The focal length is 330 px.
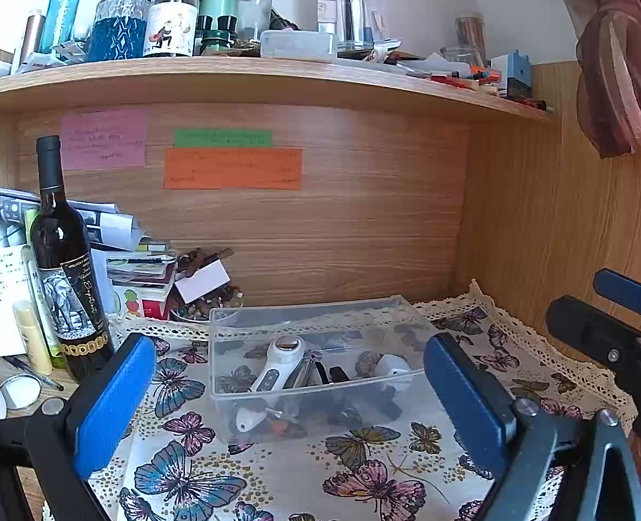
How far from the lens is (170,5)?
0.702 ft

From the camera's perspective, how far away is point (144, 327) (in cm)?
38.2

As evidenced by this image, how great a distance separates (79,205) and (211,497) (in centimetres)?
33.0

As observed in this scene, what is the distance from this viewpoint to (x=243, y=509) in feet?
0.686

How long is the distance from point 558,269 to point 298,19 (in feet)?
1.755

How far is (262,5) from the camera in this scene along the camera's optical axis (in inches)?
11.95

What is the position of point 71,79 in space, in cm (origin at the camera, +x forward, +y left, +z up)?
(18.9, 20.7, 15.1)

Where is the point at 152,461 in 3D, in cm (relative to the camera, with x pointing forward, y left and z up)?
(23.3, 14.6, -18.7)

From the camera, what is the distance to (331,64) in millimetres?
248

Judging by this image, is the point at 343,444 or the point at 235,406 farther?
the point at 343,444

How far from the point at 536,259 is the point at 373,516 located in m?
0.402

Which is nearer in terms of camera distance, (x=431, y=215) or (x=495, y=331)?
(x=495, y=331)

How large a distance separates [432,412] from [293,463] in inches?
6.57

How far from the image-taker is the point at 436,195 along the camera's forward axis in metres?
0.568

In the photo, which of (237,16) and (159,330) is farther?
(159,330)

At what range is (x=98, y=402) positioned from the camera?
0.067 meters

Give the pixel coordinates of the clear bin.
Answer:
(318, 326)

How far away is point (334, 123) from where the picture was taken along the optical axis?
1.565ft
